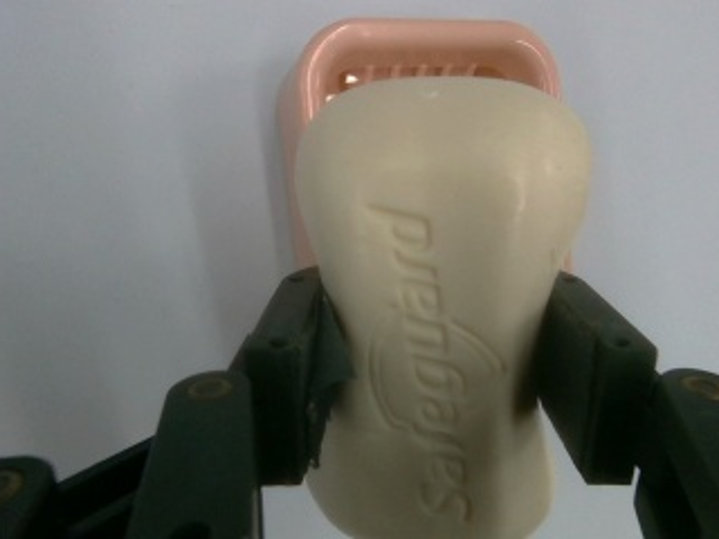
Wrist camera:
Which one is less deep in the scene, the pink dish at (421, 41) or the cream soap at (441, 281)?
1) the cream soap
2) the pink dish
1
Which one is less deep in the scene, the spot at pixel (365, 131) or the spot at pixel (347, 46)?
1) the spot at pixel (347, 46)
2) the spot at pixel (365, 131)
2
Which one is less deep in the scene, the spot at pixel (149, 90) or the spot at pixel (486, 248)?
1) the spot at pixel (149, 90)
2) the spot at pixel (486, 248)
2
